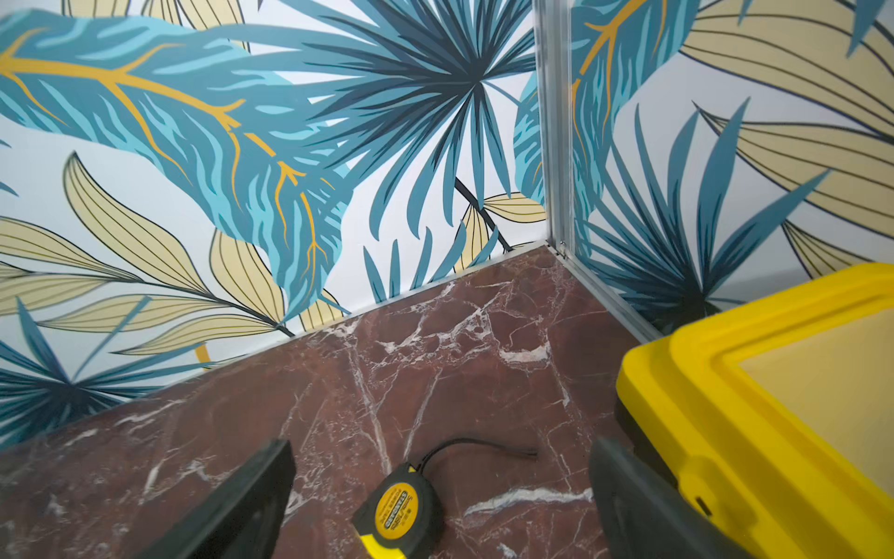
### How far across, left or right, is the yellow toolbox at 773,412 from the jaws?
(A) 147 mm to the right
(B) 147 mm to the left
A

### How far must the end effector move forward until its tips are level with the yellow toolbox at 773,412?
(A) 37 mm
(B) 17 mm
A

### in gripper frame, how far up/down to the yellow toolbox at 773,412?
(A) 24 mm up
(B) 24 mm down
B

